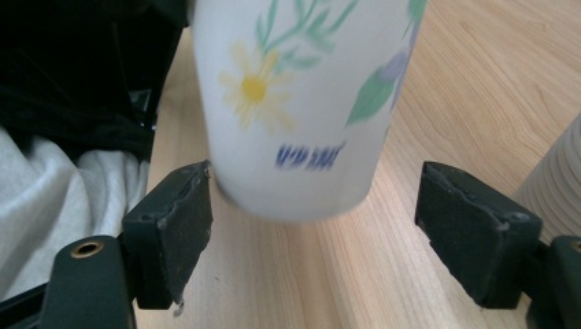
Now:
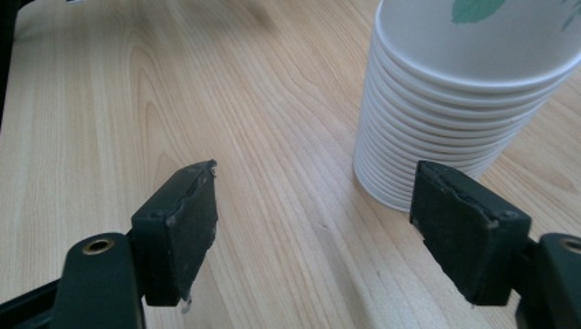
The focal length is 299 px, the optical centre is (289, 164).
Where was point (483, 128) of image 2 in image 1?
out of view
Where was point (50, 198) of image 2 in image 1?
hidden
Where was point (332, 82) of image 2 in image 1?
[468, 141]
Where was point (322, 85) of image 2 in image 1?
[457, 142]
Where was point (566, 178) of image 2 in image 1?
out of view
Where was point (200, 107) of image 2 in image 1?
hidden
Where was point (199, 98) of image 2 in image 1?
hidden
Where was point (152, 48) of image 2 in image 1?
hidden
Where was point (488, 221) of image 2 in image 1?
on the gripper
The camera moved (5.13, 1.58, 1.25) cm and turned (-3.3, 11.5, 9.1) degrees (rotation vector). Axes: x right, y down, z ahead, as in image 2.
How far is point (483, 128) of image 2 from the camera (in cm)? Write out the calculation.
Same point in image 1: out of view, so can't triangulate
Depth by eye ≈ 10.9 cm
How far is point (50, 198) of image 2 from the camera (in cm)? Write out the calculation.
Same point in image 1: hidden, so can't triangulate
Depth by eye ≈ 21.0 cm
